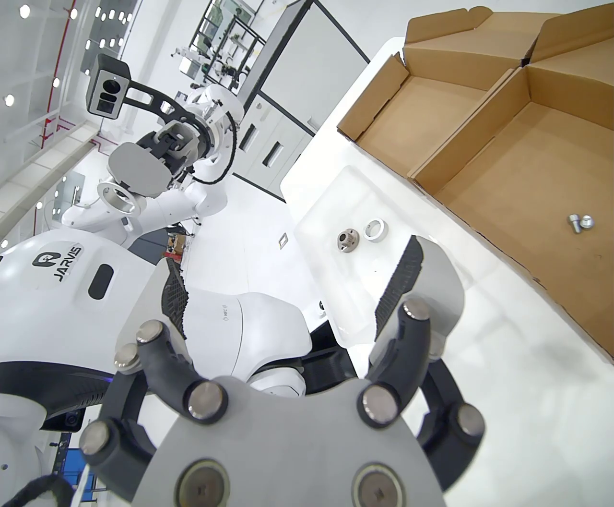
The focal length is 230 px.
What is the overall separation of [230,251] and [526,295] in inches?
123.85

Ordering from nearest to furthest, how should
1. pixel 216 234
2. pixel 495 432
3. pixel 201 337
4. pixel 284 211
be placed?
pixel 495 432 → pixel 201 337 → pixel 284 211 → pixel 216 234

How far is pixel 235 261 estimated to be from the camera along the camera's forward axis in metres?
2.921

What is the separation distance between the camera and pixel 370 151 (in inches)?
22.17

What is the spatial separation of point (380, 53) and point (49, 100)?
7.186 metres

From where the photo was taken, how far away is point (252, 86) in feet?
2.957

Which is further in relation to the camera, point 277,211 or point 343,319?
point 277,211

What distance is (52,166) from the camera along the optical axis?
466.0 centimetres

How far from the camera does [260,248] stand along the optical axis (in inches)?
95.37

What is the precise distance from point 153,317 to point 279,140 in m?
1.068

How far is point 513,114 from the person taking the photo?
12.71 inches

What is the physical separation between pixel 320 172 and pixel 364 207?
0.268m

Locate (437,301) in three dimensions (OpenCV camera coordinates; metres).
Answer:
(0.049, 0.019, 0.076)

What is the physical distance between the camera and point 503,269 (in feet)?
0.930

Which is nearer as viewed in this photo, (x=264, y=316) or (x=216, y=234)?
(x=264, y=316)

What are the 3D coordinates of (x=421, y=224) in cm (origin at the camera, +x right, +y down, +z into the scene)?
(23.2, -3.6, 40.1)

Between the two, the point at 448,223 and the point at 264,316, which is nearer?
the point at 448,223

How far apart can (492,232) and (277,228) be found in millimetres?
1979

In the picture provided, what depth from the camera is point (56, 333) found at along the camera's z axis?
0.289m

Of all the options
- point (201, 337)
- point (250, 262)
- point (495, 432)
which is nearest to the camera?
point (495, 432)

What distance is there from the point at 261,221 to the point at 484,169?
2.371 meters

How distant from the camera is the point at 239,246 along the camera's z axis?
2.962m

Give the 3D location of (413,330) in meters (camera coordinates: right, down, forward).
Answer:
(0.038, 0.026, 0.069)
